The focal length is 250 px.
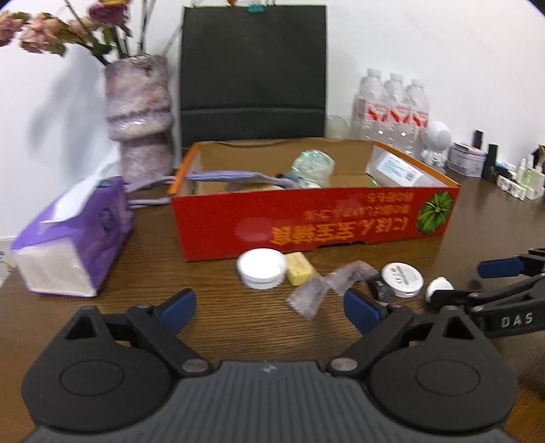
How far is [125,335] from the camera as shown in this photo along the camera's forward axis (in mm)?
80

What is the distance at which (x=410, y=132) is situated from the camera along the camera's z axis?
1.657ft

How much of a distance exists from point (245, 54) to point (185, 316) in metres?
0.406

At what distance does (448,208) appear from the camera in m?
0.260

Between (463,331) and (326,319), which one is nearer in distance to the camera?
(463,331)

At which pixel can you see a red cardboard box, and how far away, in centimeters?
(307,225), 23.7 centimeters

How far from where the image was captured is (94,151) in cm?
48.0

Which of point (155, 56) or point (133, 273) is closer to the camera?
point (133, 273)

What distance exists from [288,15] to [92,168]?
543 mm

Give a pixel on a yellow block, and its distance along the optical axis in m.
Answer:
(300, 268), 0.217 m

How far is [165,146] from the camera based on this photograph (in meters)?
0.439

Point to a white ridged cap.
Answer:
[261,268]

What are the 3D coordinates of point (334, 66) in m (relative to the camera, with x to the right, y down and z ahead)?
(0.140, -0.357, 0.464)

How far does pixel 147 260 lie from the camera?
0.243m

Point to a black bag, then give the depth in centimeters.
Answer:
[252,71], 36.6 centimeters

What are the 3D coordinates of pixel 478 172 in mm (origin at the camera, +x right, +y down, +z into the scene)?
(610, -164, 550)

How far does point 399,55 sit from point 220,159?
0.497 metres

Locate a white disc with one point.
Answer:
(402, 276)

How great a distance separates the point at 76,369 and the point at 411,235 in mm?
317

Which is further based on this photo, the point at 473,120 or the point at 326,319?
the point at 473,120

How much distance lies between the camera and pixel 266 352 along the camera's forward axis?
158 mm

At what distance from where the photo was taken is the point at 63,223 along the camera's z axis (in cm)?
16.0

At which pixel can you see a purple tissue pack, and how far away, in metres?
(72,248), 0.160 metres
